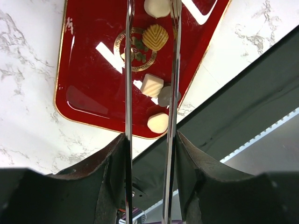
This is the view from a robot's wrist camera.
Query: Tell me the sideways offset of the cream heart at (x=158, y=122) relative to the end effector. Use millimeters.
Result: 11 mm to the right
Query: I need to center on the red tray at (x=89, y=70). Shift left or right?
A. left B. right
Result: A. left
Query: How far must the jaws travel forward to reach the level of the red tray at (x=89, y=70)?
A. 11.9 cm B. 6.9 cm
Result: A. 11.9 cm
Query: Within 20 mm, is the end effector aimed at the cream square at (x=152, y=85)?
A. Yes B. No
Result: B. No
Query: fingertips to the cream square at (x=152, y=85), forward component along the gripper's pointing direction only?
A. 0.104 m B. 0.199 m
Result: A. 0.104 m
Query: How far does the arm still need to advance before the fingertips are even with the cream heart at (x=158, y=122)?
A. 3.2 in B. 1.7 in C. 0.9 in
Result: A. 3.2 in
